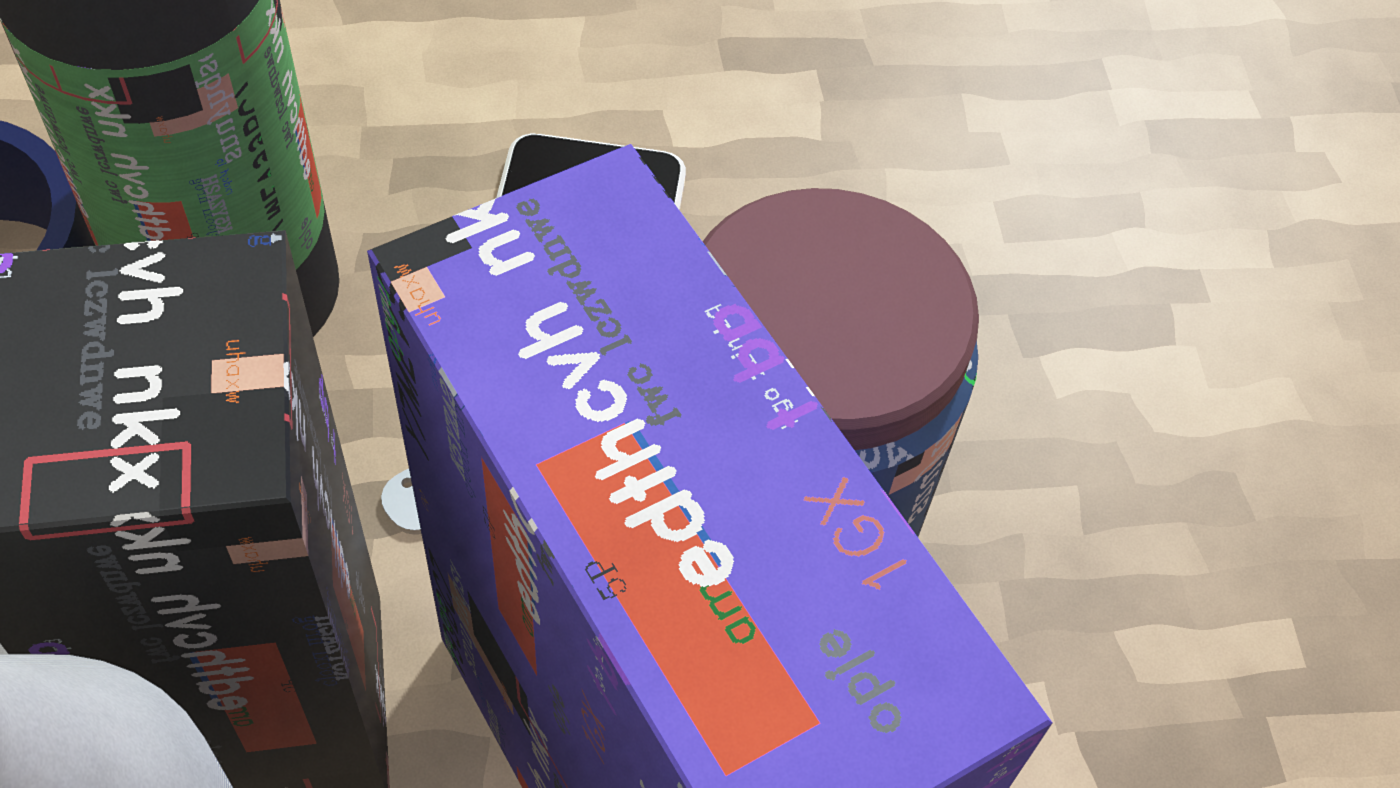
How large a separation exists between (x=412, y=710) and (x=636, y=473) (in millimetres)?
215

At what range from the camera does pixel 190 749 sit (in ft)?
0.948

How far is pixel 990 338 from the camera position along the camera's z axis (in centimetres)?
58.5

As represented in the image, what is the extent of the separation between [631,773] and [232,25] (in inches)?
9.58

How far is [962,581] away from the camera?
53.1 centimetres

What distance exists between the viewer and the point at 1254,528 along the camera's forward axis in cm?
54.8

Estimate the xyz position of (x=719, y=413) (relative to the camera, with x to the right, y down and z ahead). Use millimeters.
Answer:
(4, 4, 321)

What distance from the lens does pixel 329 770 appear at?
44.6 cm

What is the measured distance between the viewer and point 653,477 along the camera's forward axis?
0.312 metres

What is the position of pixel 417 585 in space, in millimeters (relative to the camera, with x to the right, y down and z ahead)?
(-92, 62, 519)

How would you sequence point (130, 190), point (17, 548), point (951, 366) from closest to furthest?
point (17, 548) < point (951, 366) < point (130, 190)

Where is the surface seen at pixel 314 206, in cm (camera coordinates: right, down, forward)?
(-12.8, -6.2, 53.2)

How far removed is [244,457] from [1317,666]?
0.362 metres

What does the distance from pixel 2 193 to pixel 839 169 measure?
30.9 cm

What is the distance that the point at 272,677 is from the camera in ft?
1.272

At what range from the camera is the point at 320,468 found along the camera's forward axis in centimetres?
37.8

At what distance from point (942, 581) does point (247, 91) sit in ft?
0.875

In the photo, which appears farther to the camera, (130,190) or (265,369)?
(130,190)

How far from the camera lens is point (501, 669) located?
41.9 cm

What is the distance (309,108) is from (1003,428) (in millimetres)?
294

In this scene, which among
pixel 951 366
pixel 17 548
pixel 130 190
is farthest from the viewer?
pixel 130 190

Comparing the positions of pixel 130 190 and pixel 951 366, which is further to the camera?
pixel 130 190
